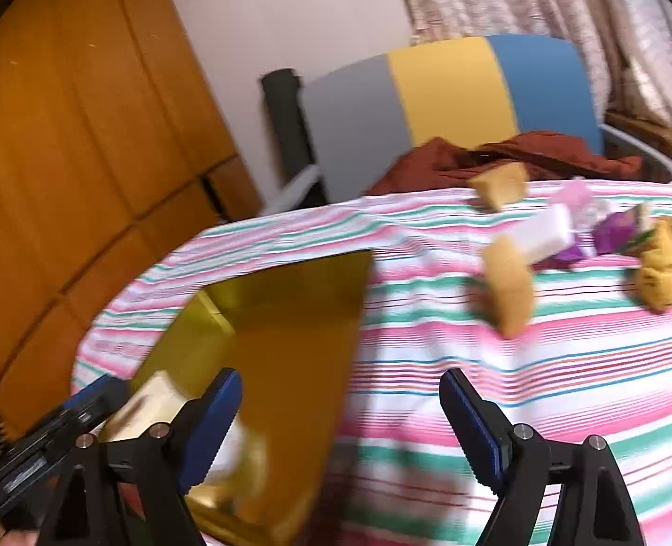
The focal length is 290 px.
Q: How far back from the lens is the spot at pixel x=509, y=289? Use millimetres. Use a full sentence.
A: The distance between the lens and the spot at pixel x=509, y=289 is 194 millimetres.
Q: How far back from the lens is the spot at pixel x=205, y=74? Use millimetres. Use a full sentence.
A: The distance between the lens and the spot at pixel x=205, y=74 is 1167 millimetres.
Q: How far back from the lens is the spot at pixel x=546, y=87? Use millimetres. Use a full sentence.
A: The distance between the lens and the spot at pixel x=546, y=87 is 649 millimetres.
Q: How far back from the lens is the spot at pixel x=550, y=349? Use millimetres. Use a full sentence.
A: The distance between the lens and the spot at pixel x=550, y=349 is 178 millimetres.
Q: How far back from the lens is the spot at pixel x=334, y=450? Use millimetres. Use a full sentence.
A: The distance between the lens and the spot at pixel x=334, y=450 is 135 millimetres.
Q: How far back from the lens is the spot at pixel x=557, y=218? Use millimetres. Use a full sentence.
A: The distance between the lens and the spot at pixel x=557, y=218 is 216 millimetres.
